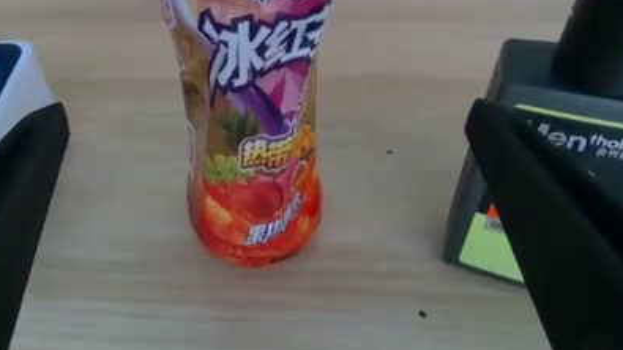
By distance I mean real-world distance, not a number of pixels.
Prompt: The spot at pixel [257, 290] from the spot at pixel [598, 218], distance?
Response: 163 millimetres.

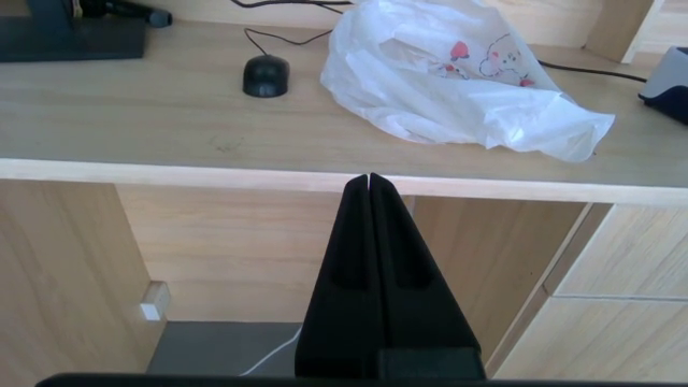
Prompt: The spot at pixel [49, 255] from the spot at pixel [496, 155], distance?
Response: 772 millimetres.

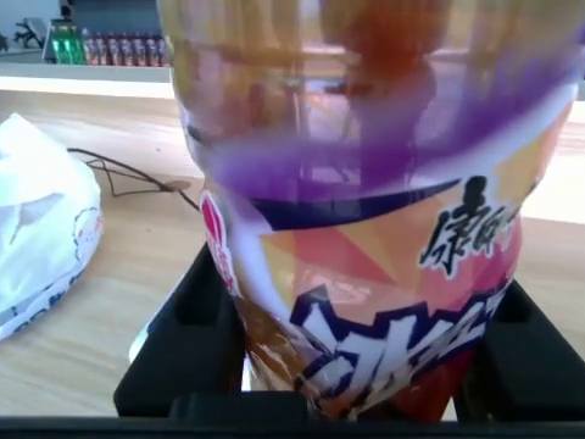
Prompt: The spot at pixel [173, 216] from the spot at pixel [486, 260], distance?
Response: 494 millimetres.

